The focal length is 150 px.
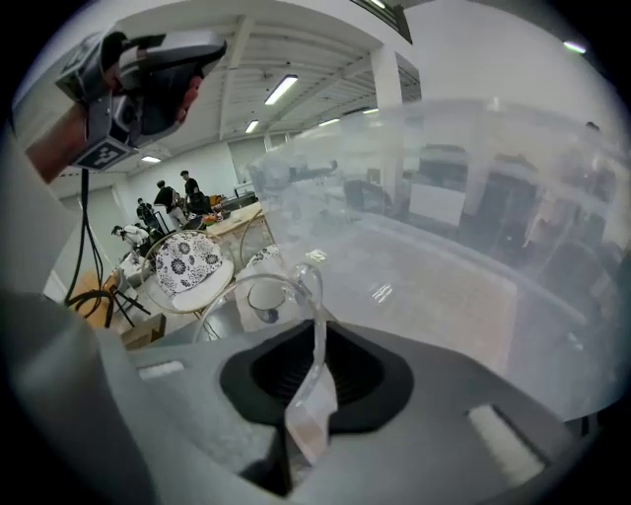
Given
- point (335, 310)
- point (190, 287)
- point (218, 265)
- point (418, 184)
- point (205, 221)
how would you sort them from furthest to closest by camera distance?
point (205, 221)
point (218, 265)
point (190, 287)
point (418, 184)
point (335, 310)

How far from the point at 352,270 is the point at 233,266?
28.53 inches

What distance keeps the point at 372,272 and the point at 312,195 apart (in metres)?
0.308

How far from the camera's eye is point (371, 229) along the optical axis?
57.8cm

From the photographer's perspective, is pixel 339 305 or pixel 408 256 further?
pixel 408 256

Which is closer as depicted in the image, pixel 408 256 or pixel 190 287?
pixel 408 256

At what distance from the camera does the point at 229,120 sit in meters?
3.001

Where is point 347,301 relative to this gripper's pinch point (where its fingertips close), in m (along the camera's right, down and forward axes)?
(0.073, 0.071, 0.223)

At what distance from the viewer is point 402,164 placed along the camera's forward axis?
0.380 m

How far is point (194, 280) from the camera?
0.706m

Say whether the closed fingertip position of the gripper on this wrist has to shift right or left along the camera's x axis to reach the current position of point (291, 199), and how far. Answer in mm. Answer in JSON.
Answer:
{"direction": "left", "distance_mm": 82}

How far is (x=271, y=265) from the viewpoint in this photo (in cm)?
46.7

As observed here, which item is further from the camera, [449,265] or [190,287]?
[190,287]

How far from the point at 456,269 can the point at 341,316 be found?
0.357 m

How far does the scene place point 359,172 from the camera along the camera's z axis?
0.486 m

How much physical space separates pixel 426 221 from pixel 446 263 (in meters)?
0.143

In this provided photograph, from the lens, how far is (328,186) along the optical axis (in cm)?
48.2

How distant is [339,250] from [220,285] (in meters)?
0.656

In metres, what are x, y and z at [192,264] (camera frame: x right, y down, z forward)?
(-0.771, 0.104, 0.745)

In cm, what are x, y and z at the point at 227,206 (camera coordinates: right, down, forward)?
(-211.1, -94.7, 304.0)

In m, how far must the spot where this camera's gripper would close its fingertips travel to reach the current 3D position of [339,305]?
0.237

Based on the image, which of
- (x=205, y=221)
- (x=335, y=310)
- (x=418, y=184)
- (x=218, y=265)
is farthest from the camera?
(x=205, y=221)

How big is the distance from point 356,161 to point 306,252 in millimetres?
363

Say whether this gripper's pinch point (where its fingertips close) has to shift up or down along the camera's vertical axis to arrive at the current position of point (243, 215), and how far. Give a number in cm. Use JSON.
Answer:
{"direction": "up", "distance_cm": 46.9}

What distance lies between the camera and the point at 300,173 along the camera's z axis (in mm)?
415

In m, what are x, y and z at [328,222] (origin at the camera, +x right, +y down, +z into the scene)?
(0.037, -0.098, 0.564)

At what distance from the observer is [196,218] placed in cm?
152.5
